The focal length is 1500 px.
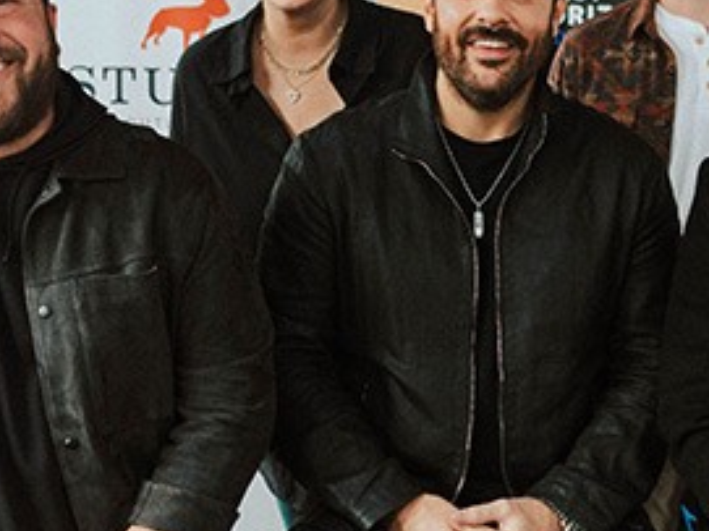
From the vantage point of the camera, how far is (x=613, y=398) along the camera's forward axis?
6.70 feet

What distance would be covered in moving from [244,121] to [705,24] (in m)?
0.81

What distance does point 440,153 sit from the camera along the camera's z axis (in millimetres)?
2046

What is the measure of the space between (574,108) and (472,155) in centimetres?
17

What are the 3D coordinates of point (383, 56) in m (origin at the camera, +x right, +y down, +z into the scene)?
(0.05, -0.34, 2.43)

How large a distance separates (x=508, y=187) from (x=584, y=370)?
0.27m

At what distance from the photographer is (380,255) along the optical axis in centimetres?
204

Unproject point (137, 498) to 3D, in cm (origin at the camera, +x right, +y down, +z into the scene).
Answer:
(-26, 28, 183)

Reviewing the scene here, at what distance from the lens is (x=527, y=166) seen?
2045 mm

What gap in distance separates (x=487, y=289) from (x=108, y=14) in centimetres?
108

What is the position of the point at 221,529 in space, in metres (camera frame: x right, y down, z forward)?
(-0.16, 0.32, 1.81)

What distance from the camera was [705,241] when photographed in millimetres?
2022

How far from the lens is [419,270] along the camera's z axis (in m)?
2.03

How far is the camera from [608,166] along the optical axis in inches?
80.8

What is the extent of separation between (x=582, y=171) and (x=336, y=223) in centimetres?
35

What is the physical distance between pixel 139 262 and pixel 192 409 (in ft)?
0.63

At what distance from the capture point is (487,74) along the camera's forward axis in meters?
2.01

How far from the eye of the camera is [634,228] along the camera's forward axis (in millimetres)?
2053
